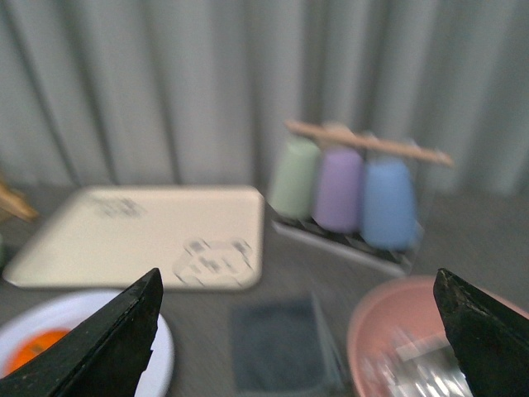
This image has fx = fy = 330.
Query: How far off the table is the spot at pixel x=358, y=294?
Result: roughly 0 millimetres
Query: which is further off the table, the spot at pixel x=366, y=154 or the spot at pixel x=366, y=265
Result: the spot at pixel x=366, y=154
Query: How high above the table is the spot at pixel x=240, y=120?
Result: roughly 148 millimetres
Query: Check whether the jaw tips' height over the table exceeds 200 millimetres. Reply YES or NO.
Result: YES
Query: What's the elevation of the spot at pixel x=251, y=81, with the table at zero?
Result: roughly 220 millimetres
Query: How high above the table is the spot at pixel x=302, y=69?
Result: roughly 244 millimetres
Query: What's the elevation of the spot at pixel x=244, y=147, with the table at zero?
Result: roughly 90 millimetres
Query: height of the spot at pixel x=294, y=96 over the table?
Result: roughly 195 millimetres
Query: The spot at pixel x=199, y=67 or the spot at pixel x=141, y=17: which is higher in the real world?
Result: the spot at pixel x=141, y=17
